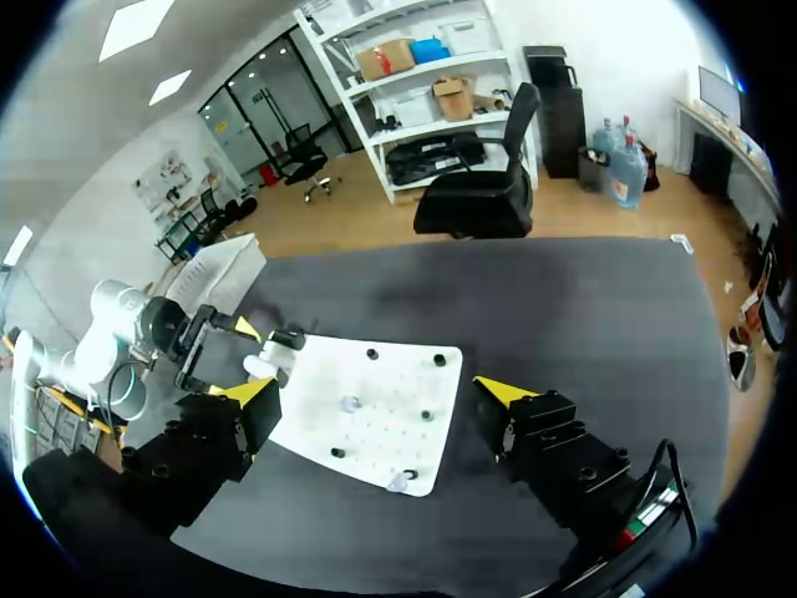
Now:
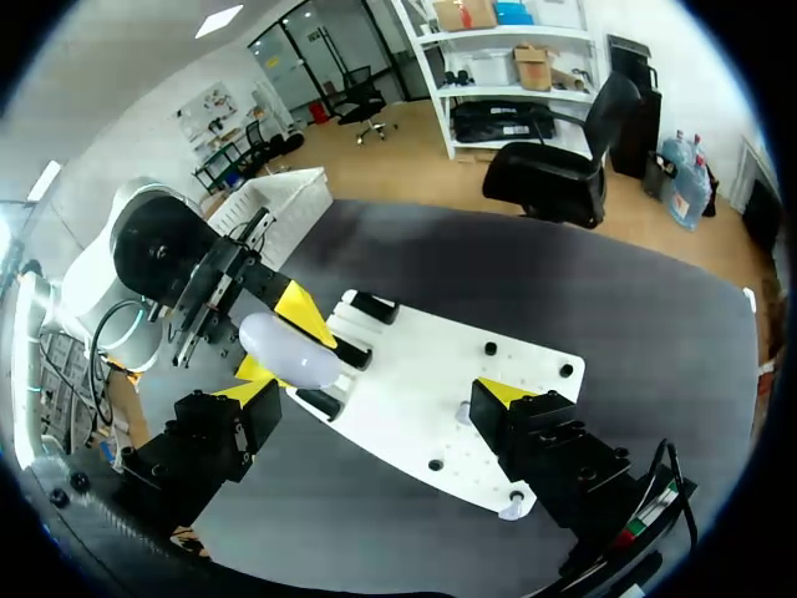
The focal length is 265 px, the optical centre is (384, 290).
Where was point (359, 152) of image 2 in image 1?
[308, 210]
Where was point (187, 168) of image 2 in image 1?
[150, 240]
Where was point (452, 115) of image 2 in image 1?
[387, 160]
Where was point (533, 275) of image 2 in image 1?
[414, 289]
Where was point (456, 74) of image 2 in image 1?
[384, 120]
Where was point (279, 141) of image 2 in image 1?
[234, 207]
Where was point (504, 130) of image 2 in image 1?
[437, 165]
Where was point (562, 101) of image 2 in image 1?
[487, 124]
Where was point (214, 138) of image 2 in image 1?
[173, 208]
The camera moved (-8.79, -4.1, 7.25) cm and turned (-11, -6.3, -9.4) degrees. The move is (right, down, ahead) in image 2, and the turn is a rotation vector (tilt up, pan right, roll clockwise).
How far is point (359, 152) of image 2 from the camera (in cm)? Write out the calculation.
Match in image 1: (308, 210)
Lens distortion: too large to triangulate
Estimated depth ≈ 250.3 cm
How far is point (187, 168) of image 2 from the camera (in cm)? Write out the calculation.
Match in image 1: (150, 240)
Lens distortion: too large to triangulate
Estimated depth ≈ 278.8 cm
